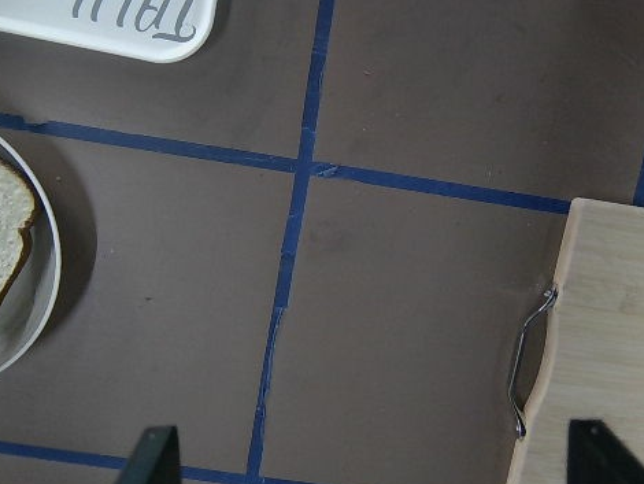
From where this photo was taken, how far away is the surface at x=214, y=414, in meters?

around 0.472 meters

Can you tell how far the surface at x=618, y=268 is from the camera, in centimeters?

around 43.7 centimeters

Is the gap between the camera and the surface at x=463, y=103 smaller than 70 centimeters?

yes

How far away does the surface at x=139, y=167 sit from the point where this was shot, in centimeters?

around 43.2 centimeters

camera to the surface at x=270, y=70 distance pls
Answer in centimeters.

around 41.9 centimeters

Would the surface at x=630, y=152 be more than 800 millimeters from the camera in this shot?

no

